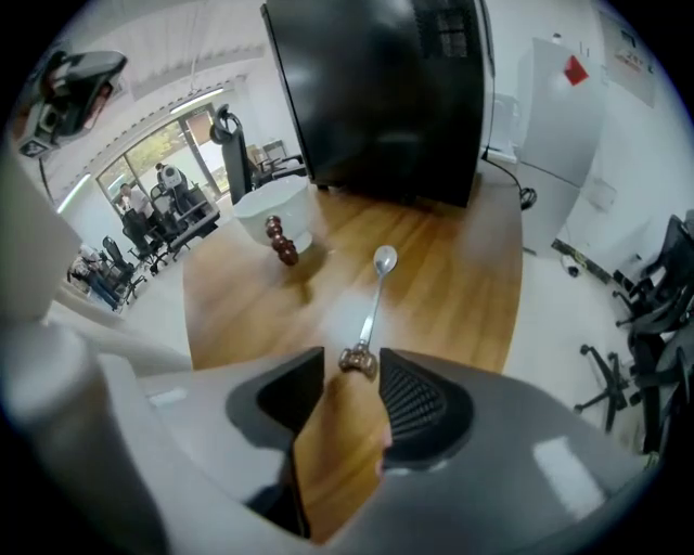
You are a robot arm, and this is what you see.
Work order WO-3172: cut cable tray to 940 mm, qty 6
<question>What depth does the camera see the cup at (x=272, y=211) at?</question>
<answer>The cup at (x=272, y=211) appears at a camera distance of 155 millimeters.</answer>
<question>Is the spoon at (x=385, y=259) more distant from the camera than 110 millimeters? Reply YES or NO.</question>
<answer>YES</answer>
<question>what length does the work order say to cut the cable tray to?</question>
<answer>The work order says to cut the cable tray to 940 mm.</answer>
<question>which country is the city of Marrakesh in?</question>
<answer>Marrakesh is in Morocco.</answer>
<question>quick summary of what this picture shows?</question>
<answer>A gripper's jaws point at a wooden table with a metal spoon and a white bowl on it, in a room with office chairs and a large dark panel behind the table.</answer>
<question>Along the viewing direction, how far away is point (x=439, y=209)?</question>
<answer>Point (x=439, y=209) lies at roughly 240 millimeters from the camera.</answer>
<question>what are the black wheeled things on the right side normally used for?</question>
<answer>Sitting on at a desk.</answer>
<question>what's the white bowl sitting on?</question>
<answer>The white bowl is on the wooden table.</answer>
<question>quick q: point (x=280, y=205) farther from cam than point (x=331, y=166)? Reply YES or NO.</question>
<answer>NO</answer>
